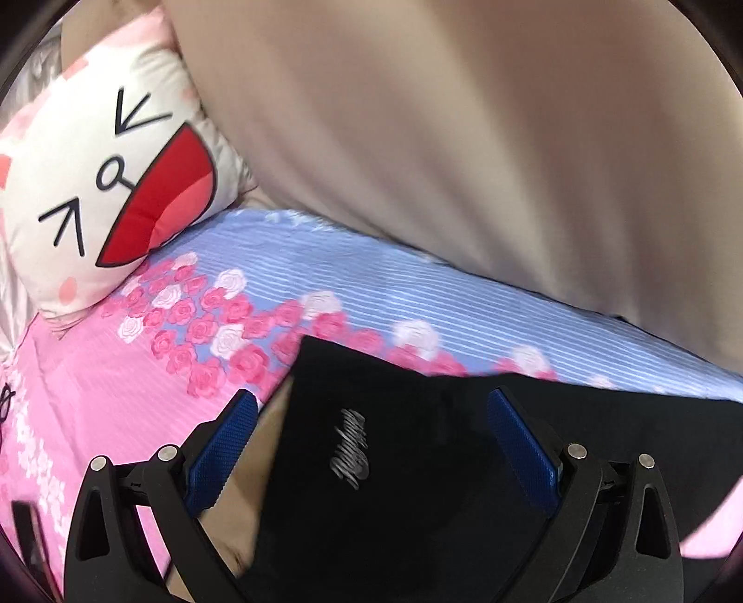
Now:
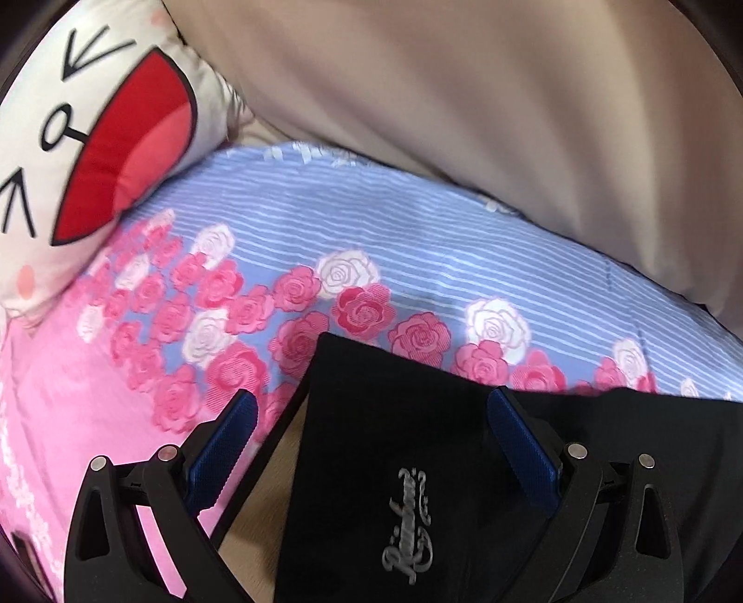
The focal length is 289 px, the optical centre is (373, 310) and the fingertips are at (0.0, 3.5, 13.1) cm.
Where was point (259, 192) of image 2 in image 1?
[262, 247]
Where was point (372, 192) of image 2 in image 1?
[341, 251]
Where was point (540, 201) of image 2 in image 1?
[459, 252]
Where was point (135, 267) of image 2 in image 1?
[169, 293]
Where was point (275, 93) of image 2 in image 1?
[274, 170]
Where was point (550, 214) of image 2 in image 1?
[468, 261]
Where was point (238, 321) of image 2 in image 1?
[250, 331]
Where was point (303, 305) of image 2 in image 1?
[293, 323]
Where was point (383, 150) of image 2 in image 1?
[350, 219]
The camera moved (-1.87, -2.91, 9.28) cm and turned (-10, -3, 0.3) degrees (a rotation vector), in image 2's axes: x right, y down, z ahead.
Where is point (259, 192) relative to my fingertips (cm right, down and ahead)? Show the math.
Same point in image 1: (262, 247)
Lens distortion: too large to triangulate
Estimated depth ≈ 22.1 cm
Right of the camera ≈ -9.9 cm
Down from the camera ≈ -10.3 cm
Offset = (right, down, depth) - fingertips = (-9.9, -10.3, 22.1) - (0.0, 3.5, 13.1) = (-9.9, -13.8, 9.0) cm
If I closed now, would that point be between the fingertips? no
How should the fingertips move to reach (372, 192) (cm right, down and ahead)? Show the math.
Same point in image 1: (341, 251)
Lens distortion: small
Corrected for the turn = (341, 251) rotated by (10, 3, -0.3) degrees = (355, 196)
Parallax in x = 355 - 372 = -17 px
Pixels from centre = 355 - 373 = -18 px
Depth = (focal length · move right - pixels from centre · move ahead) / parallax = (289 · (-1.87) - (-18) · 9.28) / (-17) = (-540.43 - (-167.04)) / (-17) = -373.39 / (-17) = 22.0 cm
Right of the camera ≈ -0.1 cm
Down from the camera ≈ -9.6 cm
Offset = (right, down, depth) - fingertips = (-0.1, -9.6, 22.0) - (0.0, 3.5, 13.1) = (-0.1, -13.1, 8.9) cm
If I closed now, would that point be between the fingertips? no
